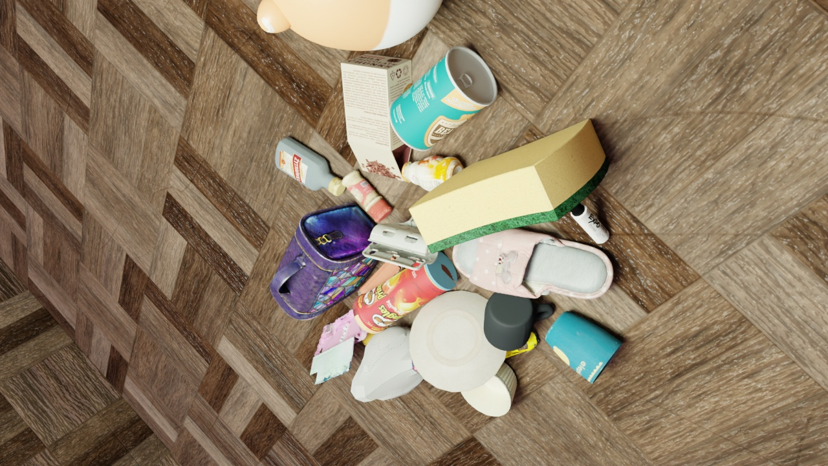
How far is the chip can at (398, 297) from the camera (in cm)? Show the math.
Edge pixels: (356, 321), (453, 264)
Physical span across the line of sight: about 21.8 cm
Apparent span = sqrt((453 - 356)^2 + (321 - 264)^2) = 113 px
Focal length: about 590 px
Distance from the camera = focal length * physical span / apparent span = 590 * 21.8 / 113 = 113.8 cm
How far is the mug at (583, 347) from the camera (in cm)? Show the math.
Edge pixels: (553, 322), (607, 363)
Physical span across the line of sight: about 11.4 cm
Apparent span = sqrt((607 - 553)^2 + (363 - 322)^2) = 68 px
Distance from the camera = focal length * physical span / apparent span = 590 * 11.4 / 68 = 98.9 cm
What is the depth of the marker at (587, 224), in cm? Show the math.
Edge pixels: (575, 207), (605, 242)
Physical span across the line of sight: about 6.8 cm
Apparent span = sqrt((605 - 575)^2 + (242 - 207)^2) = 46 px
Distance from the camera = focal length * physical span / apparent span = 590 * 6.8 / 46 = 87.2 cm
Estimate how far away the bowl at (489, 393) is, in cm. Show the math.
Edge pixels: (469, 404), (514, 372)
Physical span across the line of sight: about 10.9 cm
Apparent span = sqrt((514 - 469)^2 + (404 - 372)^2) = 55 px
Distance from the camera = focal length * physical span / apparent span = 590 * 10.9 / 55 = 116.9 cm
